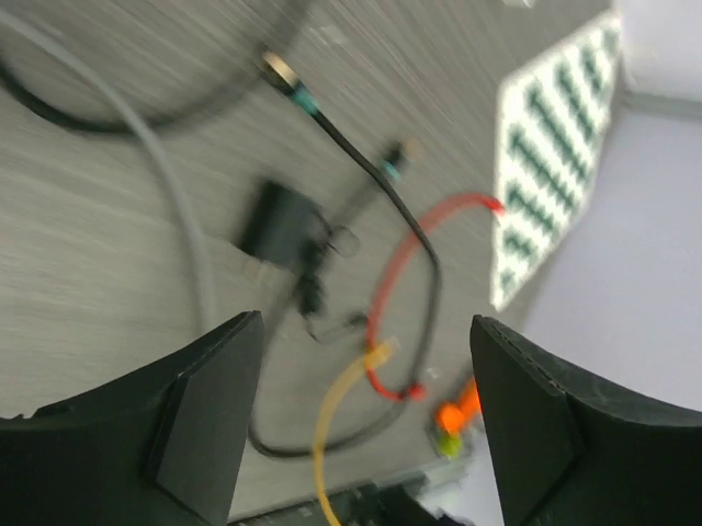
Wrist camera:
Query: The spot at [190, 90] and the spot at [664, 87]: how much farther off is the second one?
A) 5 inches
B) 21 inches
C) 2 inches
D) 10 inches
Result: B
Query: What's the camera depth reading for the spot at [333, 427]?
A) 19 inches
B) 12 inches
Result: A
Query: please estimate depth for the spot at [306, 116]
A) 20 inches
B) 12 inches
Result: B
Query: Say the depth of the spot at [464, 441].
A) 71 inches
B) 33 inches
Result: B
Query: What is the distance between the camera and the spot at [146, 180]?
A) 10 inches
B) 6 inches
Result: A
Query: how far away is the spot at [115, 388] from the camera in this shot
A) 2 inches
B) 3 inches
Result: B
